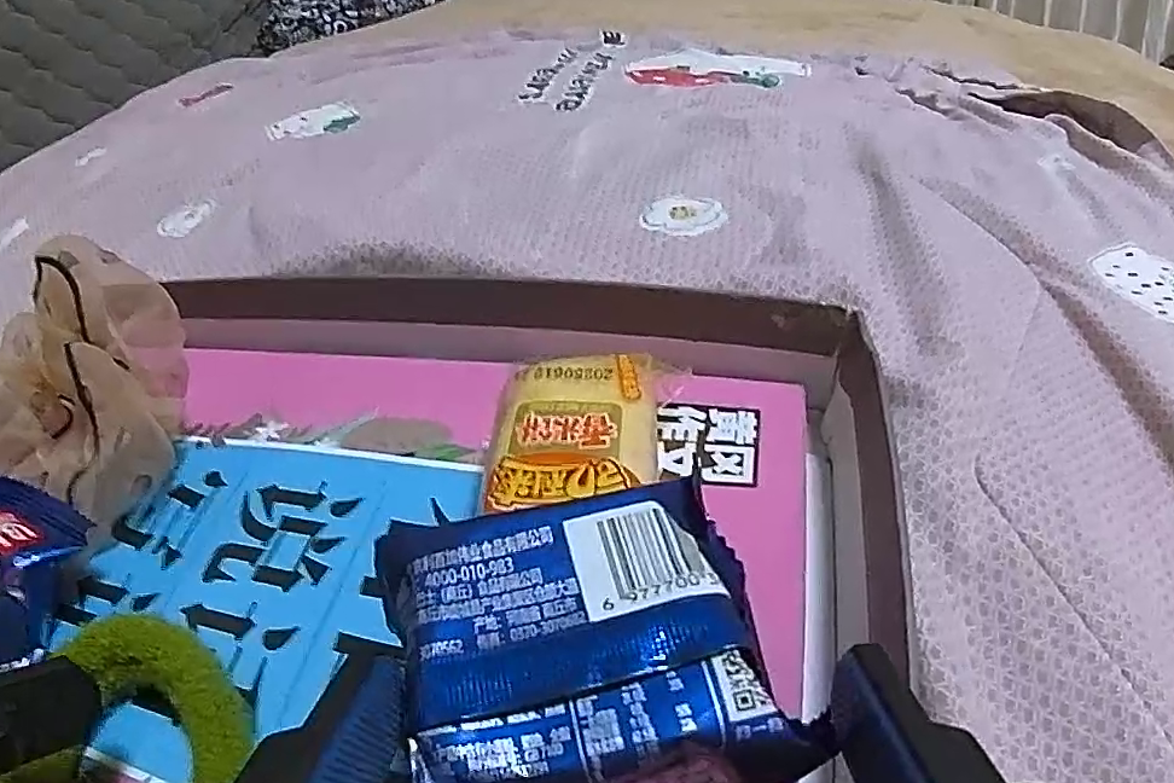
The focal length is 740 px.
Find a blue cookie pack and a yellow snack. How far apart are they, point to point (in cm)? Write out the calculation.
Blue cookie pack: at (585, 673), depth ≈ 11.3 cm
Yellow snack: at (579, 422), depth ≈ 17.9 cm
Offset across the image ≈ 4.3 cm
Depth offset = 17.9 − 11.3 = 6.6 cm
Distance = √(offset across the image² + depth offset²) = √(4.3² + 6.6²) = 7.9 cm
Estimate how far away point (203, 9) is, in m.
0.770
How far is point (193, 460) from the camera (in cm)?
21.8
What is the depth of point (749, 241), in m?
0.290
